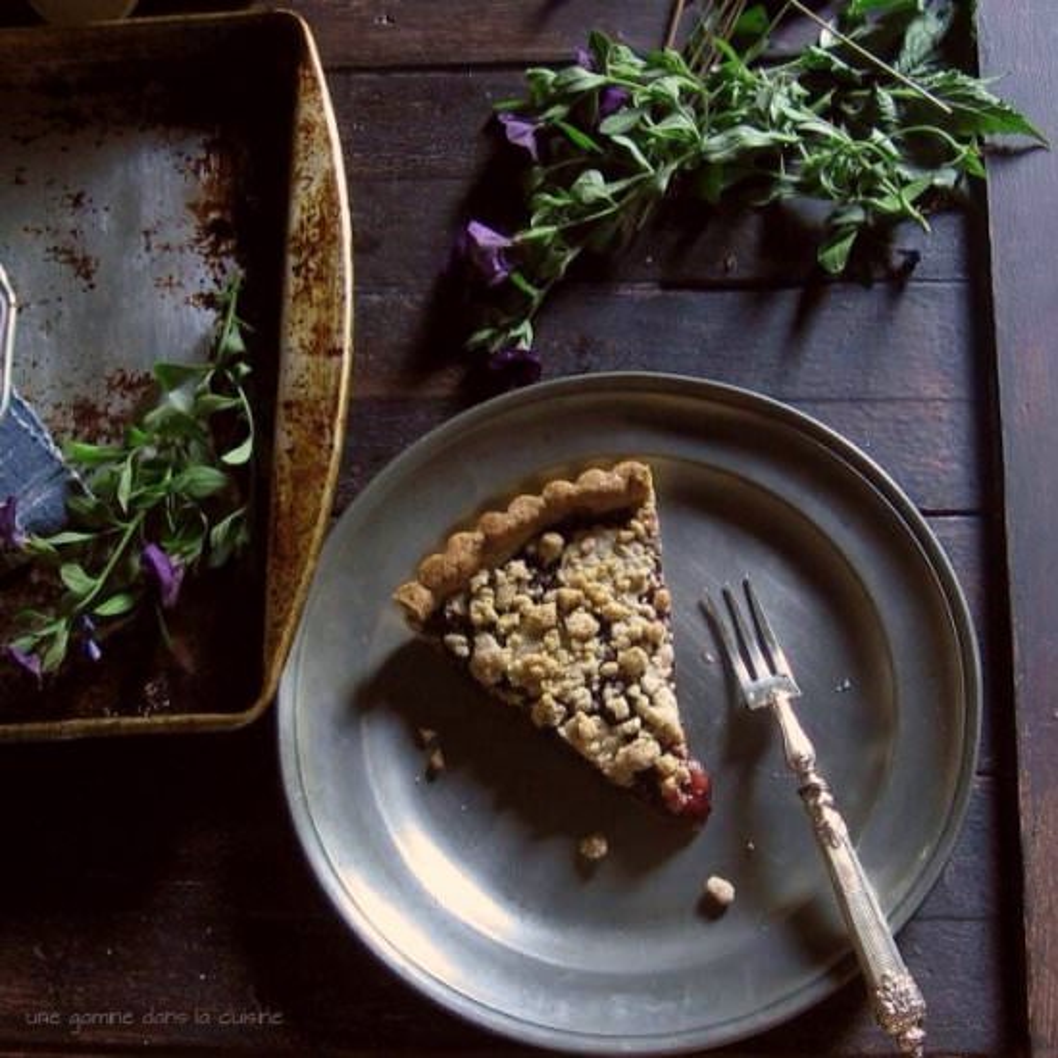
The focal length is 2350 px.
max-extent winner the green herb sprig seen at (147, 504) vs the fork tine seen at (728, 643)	green herb sprig
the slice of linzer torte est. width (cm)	7.2
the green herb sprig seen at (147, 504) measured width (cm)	6.6
